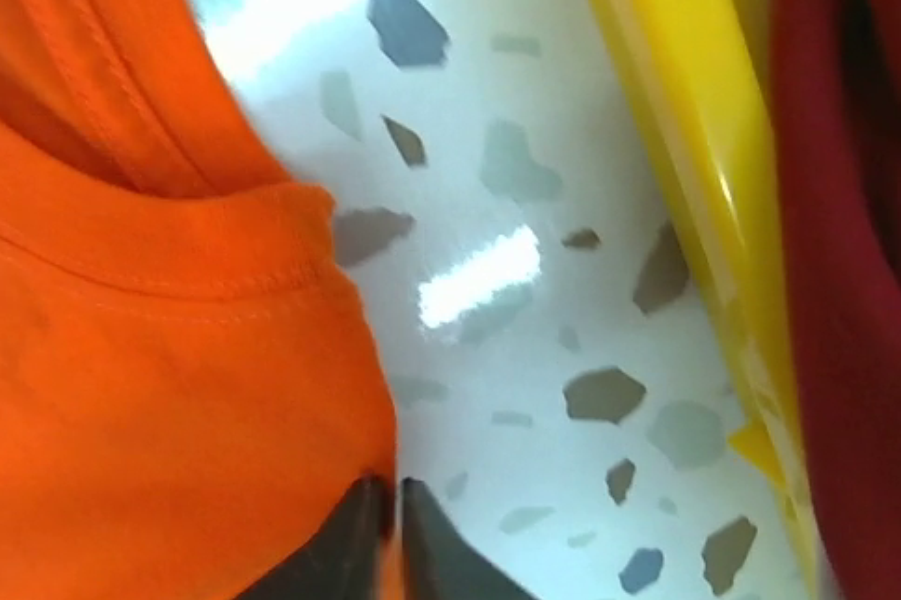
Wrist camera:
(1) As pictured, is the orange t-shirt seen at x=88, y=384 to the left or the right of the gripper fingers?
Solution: left
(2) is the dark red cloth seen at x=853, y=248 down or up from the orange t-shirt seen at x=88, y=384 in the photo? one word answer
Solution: up
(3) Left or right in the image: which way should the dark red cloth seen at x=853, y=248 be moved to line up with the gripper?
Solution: left
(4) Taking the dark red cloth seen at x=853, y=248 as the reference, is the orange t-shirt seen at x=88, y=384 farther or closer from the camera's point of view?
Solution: farther
